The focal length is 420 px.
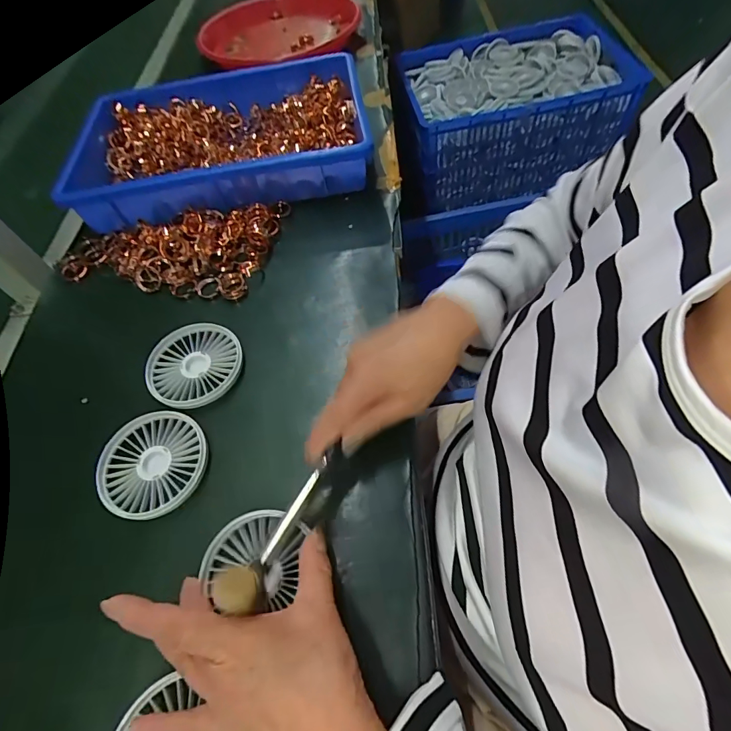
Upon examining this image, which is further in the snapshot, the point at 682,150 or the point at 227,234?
the point at 227,234

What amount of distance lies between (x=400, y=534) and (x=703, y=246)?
0.255m

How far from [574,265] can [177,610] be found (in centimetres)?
31.8

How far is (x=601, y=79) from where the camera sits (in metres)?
1.274

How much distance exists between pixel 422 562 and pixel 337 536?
0.069 m

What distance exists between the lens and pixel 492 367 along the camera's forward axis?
0.927 ft

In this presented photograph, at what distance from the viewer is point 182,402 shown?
365 mm

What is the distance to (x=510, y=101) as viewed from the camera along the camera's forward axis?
1259mm

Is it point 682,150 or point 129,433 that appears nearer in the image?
point 682,150

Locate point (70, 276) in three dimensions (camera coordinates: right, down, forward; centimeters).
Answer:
(-32.9, -9.9, 46.8)

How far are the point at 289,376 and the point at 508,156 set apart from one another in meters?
1.264

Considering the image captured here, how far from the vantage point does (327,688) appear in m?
0.219

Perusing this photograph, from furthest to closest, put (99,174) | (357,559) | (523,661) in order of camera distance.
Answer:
(99,174)
(357,559)
(523,661)

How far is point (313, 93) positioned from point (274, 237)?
25.3 centimetres

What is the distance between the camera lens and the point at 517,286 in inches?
12.93

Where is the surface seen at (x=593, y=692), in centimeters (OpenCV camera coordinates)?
(9.1, 13.0, 16.7)

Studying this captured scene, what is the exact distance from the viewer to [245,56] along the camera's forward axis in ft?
2.248

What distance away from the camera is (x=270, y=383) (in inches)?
15.10

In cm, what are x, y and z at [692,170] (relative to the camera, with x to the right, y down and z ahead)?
(15.4, -9.2, 19.8)

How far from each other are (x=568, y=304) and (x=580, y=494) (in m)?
0.107

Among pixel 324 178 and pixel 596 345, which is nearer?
pixel 596 345

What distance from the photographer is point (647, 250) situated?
204 mm

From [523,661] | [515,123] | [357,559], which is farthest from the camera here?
[515,123]
